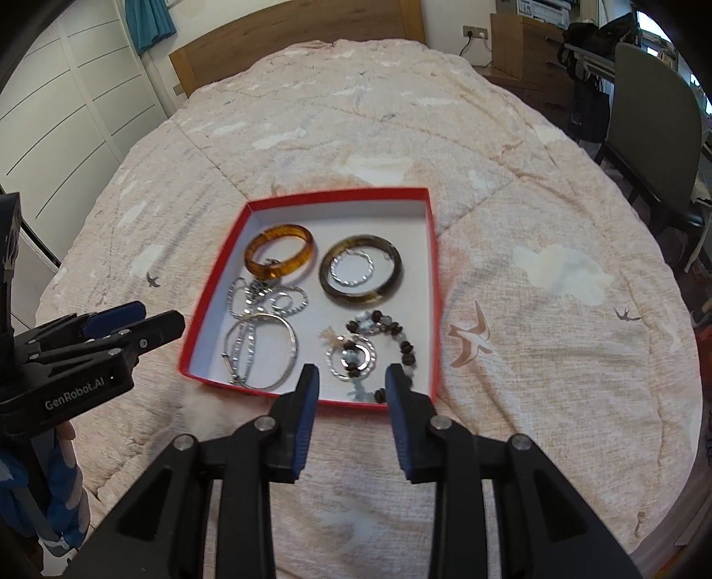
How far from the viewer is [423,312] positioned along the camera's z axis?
0.219m

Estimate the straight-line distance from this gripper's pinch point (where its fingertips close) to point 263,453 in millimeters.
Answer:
69

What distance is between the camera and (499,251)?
0.224 metres

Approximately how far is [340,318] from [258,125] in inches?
22.87

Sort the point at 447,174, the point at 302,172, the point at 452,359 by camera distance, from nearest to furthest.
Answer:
the point at 452,359 → the point at 447,174 → the point at 302,172

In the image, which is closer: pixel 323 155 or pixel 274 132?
pixel 323 155

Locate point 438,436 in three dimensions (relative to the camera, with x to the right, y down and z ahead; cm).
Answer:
(2.5, 4.0, 7.0)

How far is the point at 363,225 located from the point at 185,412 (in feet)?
0.832

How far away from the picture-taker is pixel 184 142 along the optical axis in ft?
2.085

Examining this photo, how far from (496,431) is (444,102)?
2.009ft

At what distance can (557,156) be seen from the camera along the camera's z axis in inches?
11.46

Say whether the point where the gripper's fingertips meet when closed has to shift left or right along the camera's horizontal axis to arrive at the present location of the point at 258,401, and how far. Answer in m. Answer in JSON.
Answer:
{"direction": "left", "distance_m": 0.073}

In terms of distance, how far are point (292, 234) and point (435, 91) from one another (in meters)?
0.576

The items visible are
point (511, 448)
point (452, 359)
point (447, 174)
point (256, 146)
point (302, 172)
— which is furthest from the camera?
point (256, 146)

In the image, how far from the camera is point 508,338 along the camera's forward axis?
0.184m

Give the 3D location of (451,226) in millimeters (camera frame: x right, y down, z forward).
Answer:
(100, -74, 257)

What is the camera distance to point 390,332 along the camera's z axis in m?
0.215

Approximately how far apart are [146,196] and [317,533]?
691mm

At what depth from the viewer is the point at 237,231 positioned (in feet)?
0.901

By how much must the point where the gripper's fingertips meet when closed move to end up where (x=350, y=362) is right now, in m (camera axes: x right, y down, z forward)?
(-0.003, 0.011, 0.077)

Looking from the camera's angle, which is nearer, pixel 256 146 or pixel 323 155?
pixel 323 155

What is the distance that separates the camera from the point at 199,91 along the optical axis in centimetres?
103.7

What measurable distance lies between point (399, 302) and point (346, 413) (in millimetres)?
101

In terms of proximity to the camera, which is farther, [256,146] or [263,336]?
[256,146]

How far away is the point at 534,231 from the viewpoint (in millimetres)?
229

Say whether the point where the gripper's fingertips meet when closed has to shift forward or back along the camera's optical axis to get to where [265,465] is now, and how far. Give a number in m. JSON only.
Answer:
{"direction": "back", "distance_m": 0.067}

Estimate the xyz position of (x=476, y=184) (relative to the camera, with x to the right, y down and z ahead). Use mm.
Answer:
(149, -139, 283)
